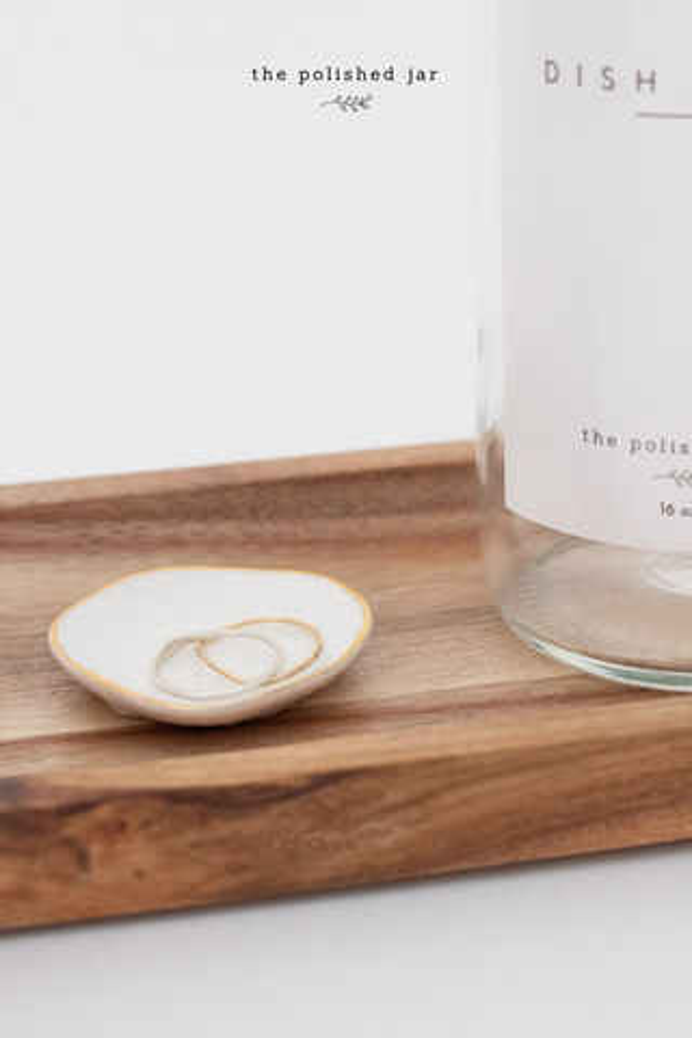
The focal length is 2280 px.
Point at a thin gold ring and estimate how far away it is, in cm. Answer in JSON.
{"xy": [249, 623], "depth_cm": 38.3}
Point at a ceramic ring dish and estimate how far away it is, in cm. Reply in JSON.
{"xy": [191, 606], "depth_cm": 39.2}
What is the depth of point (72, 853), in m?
0.328
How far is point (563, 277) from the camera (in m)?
0.357
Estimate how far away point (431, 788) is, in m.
0.331
